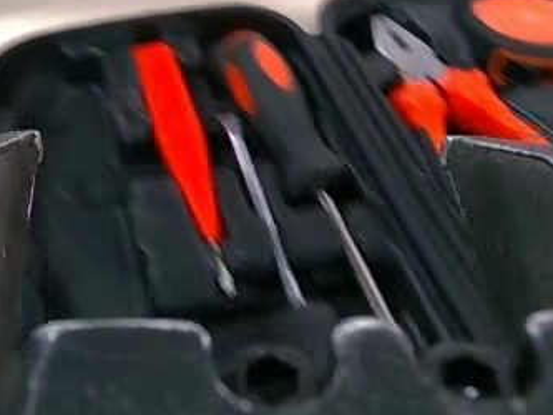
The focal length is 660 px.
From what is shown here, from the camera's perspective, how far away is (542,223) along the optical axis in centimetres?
8.1

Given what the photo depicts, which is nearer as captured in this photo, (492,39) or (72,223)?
(72,223)

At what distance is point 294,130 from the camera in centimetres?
25.1

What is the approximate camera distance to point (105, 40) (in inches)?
10.76

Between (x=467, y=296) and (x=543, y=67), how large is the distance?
12.7cm

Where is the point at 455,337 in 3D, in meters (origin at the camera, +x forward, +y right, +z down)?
(0.206, 0.052, 0.038)

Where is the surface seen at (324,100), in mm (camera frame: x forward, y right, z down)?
(266, 19, -44)

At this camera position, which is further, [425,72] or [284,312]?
[425,72]

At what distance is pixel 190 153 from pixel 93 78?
0.07m

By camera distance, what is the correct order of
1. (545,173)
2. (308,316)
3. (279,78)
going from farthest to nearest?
(279,78)
(308,316)
(545,173)

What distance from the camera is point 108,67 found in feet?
0.88

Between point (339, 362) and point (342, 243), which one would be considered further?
point (342, 243)

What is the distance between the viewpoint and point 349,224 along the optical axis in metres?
0.23

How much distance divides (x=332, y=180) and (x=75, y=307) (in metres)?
0.10

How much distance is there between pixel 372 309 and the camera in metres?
0.21

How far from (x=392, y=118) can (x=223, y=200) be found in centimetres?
7.4

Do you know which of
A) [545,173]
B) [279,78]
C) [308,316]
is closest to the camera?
[545,173]

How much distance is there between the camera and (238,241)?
22.0cm

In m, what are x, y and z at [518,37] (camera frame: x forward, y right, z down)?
(0.293, 0.105, -0.075)

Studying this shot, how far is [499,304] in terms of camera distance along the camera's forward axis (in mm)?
93

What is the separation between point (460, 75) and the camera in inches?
10.98

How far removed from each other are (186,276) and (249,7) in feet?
0.46

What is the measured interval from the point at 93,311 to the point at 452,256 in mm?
116
